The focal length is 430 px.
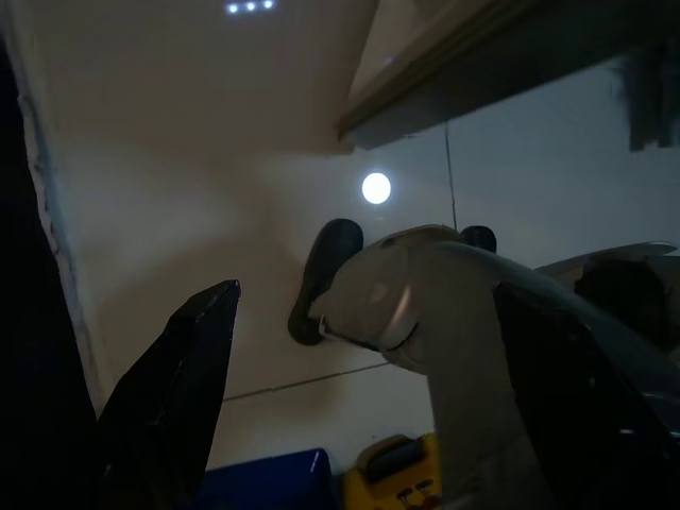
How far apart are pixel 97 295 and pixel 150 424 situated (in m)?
0.56

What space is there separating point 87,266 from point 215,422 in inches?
21.33

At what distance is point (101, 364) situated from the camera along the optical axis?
555 millimetres

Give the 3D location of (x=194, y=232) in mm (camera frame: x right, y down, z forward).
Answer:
(-196, -29, 572)

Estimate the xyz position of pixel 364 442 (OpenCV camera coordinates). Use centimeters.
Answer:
(3.2, 28.4, 65.0)

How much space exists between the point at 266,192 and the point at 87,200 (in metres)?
0.22

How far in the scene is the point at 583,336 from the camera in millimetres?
80

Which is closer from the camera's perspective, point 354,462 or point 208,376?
point 208,376

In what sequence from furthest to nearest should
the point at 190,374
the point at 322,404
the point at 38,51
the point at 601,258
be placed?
the point at 322,404
the point at 38,51
the point at 601,258
the point at 190,374

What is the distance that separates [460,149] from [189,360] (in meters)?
0.63

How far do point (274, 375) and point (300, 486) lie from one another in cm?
16.7

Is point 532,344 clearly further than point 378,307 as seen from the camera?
No

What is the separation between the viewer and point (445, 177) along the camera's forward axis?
64.5 centimetres

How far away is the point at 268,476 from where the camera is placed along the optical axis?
61.6cm

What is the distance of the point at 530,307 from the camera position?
9.3cm

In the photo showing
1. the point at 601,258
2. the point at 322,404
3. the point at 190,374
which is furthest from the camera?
the point at 322,404

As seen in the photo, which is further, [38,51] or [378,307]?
[38,51]

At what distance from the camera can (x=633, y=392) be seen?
7.0cm

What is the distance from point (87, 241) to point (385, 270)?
0.43 metres

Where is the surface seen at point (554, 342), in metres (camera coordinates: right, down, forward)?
(0.040, 0.017, 0.083)

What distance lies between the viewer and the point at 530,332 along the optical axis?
0.301ft

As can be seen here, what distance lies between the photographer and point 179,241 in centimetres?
56.8

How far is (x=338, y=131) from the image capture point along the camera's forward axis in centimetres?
60.0
